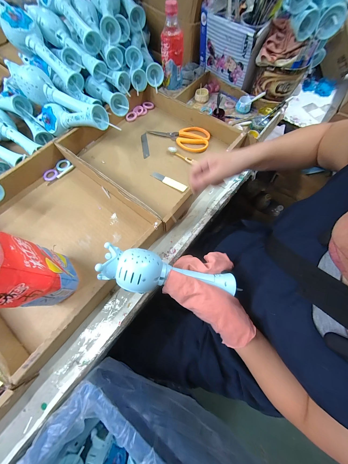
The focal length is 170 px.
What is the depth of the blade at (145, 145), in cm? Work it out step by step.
Opposite edges: (143, 133), (147, 158)
Actual size ≈ 7.2 cm
Size in pixels = sqrt((147 - 143)^2 + (158 - 133)^2) = 25 px
Distance from the camera = focal length * actual size / size in pixels = 170 * 7.2 / 25 = 49.0 cm
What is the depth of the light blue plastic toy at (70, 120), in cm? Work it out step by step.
Opposite edges: (37, 118), (109, 118)
Actual size ≈ 18.5 cm
Size in pixels = 109 - 37 = 72 px
Distance from the camera = focal length * actual size / size in pixels = 170 * 18.5 / 72 = 43.7 cm
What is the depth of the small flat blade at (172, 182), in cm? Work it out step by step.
Opposite edges: (152, 173), (186, 190)
Actual size ≈ 9.9 cm
Size in pixels = sqrt((186 - 152)^2 + (190 - 173)^2) = 38 px
Distance from the camera = focal length * actual size / size in pixels = 170 * 9.9 / 38 = 44.3 cm
